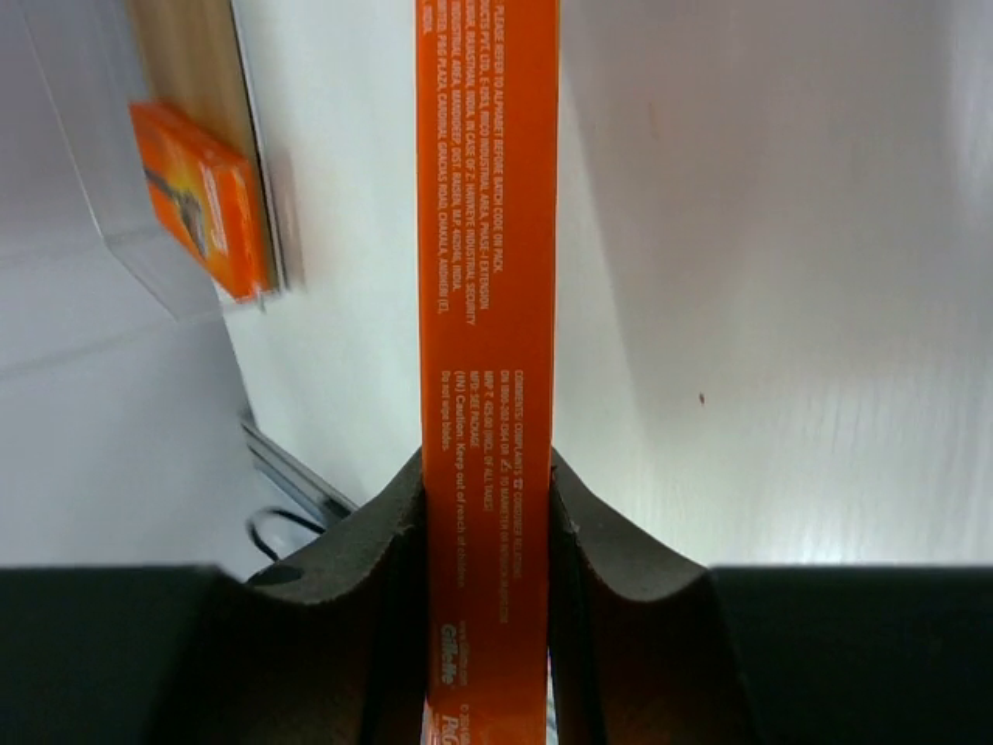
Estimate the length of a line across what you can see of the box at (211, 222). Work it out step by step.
Actual span ≈ 13.8 cm
Opposite edges: (183, 116), (231, 295)
Span in the image = √((231 - 183)² + (295 - 116)²) = 185 px
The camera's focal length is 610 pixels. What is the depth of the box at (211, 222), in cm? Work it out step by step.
Depth = focal length × actual span / span in the image = 610 × 13.8 / 185 = 45.5 cm
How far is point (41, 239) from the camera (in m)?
0.540
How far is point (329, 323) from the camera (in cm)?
43.6
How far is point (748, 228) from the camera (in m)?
0.183
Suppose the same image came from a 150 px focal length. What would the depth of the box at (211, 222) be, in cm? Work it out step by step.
Depth = focal length × actual span / span in the image = 150 × 13.8 / 185 = 11.2 cm
